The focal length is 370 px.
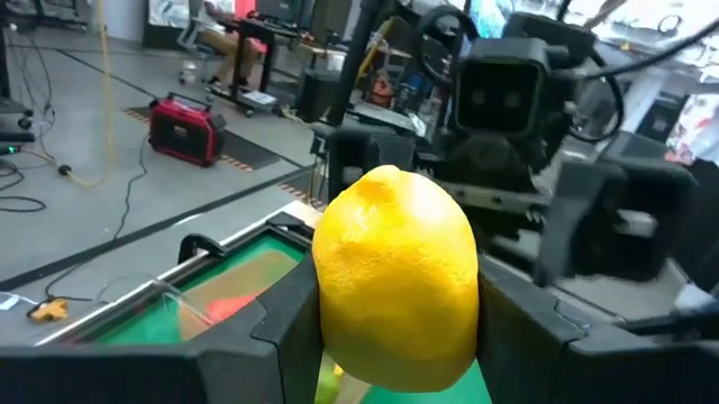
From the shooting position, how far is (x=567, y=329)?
0.062 metres

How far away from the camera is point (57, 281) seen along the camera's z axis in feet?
5.079

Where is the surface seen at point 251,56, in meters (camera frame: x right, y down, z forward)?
(-1.376, -1.841, 4.472)

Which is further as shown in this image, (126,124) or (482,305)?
(126,124)

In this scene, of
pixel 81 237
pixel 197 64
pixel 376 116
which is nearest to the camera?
pixel 376 116

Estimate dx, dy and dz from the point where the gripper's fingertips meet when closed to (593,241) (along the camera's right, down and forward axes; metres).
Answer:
(0.106, -0.001, 0.071)

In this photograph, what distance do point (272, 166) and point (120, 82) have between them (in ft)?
7.199

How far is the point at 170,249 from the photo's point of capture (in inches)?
75.92

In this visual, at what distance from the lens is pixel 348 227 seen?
0.280ft

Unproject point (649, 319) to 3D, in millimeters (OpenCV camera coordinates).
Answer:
(435, 172, 545)

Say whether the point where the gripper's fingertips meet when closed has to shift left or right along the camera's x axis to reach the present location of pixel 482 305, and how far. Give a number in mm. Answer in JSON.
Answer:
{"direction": "right", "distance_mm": 19}

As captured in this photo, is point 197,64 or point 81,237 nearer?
point 81,237

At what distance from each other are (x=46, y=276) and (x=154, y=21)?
4.491 metres

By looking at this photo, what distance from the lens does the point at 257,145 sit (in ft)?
11.831

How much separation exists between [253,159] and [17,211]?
5.539 feet

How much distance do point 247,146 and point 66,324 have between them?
10.617 feet

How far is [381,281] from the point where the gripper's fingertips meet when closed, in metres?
0.030

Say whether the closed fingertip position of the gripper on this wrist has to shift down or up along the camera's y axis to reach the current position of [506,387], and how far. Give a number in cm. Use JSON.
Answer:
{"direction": "down", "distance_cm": 2.0}

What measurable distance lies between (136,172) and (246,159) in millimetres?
919

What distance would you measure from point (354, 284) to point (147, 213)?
242.4 cm

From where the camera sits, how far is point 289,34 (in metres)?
4.425

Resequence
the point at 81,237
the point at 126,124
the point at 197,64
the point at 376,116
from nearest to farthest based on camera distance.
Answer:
the point at 376,116
the point at 81,237
the point at 126,124
the point at 197,64

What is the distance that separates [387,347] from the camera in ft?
0.268

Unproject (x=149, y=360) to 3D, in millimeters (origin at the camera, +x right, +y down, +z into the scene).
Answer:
(-21, 15, 35)

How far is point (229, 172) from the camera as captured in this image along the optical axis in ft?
9.587

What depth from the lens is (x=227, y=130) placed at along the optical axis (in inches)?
145.45

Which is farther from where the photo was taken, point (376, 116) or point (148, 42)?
point (148, 42)
